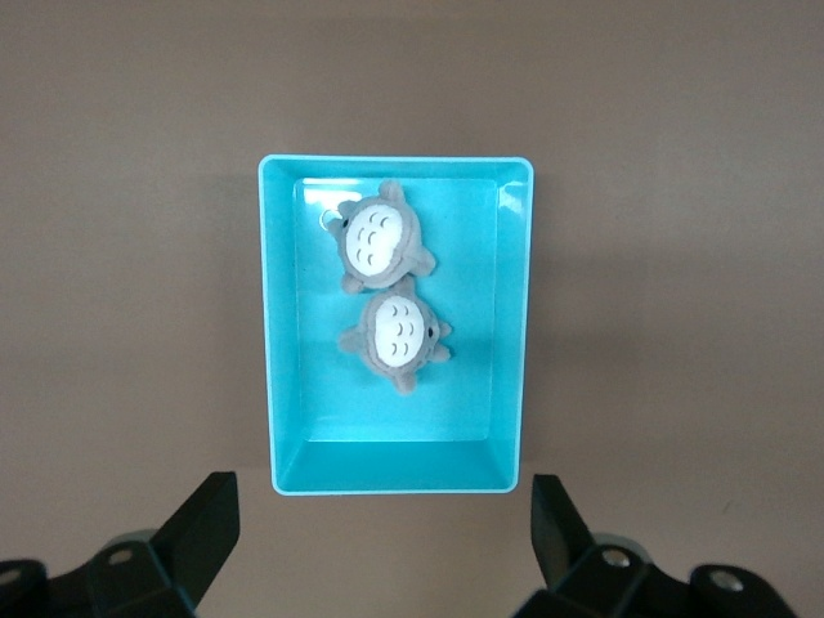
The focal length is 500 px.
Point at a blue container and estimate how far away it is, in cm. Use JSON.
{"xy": [348, 437], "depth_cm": 58.3}
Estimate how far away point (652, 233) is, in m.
0.556
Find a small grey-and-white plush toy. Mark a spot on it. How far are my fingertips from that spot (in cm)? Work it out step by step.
Where the fingertips would meet: pixel (384, 503), depth ≈ 16.4 cm
Small grey-and-white plush toy: pixel (376, 232), depth ≈ 47.3 cm
Forward = object depth - fingertip depth = 47.3 - 16.4 = 30.9 cm
Right of the fingertips ≈ -2.7 cm
Down from the fingertips ≈ -14.0 cm
Total distance = √(forward² + right² + down²) = √(30.9² + (-2.7)² + (-14.0)²) = 34.0 cm
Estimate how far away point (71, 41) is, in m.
0.497
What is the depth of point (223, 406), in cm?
57.0
